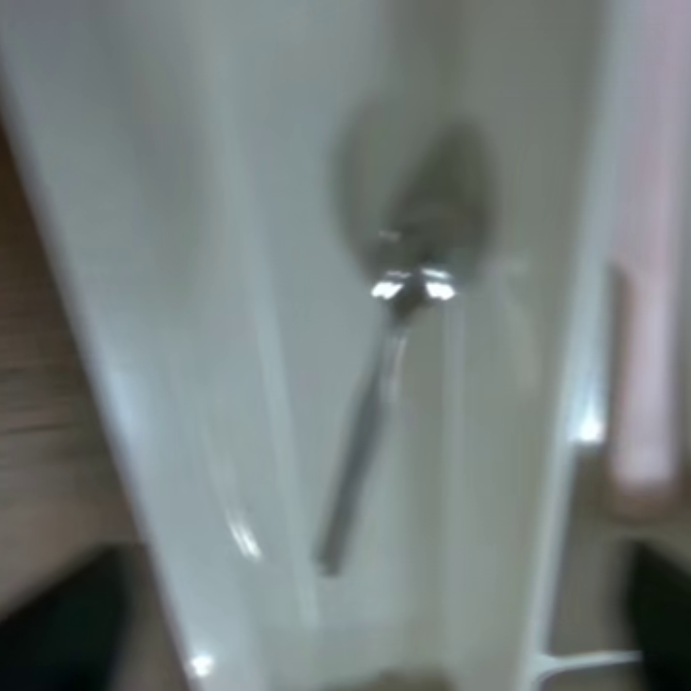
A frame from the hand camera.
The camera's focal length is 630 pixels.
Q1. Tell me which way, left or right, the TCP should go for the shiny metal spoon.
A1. right

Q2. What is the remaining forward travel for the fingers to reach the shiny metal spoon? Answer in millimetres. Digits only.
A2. 88

